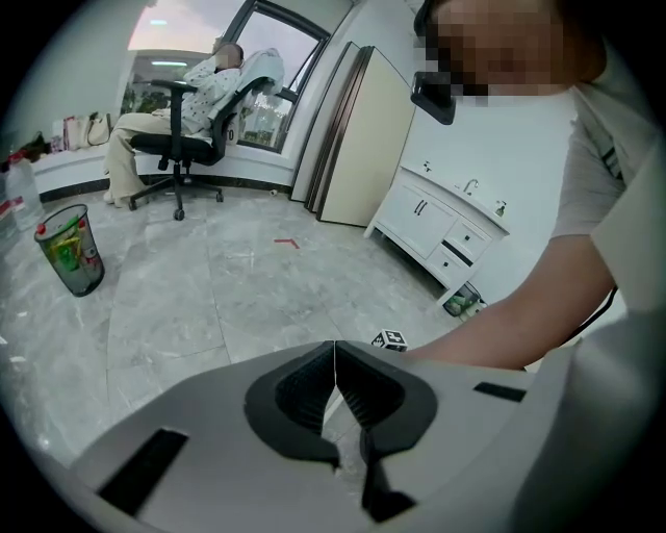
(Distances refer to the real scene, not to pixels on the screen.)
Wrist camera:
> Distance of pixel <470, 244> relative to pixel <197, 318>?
Around 161.7 cm.
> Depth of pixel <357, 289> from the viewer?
Somewhere near 86.9 cm.
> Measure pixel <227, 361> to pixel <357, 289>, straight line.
Estimated: 68.8 cm.
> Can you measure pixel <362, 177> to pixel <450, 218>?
Straight line: 91.4 cm.
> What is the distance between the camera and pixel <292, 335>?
Somewhere near 52.0 cm.
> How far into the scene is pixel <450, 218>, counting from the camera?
103.3 cm from the camera.
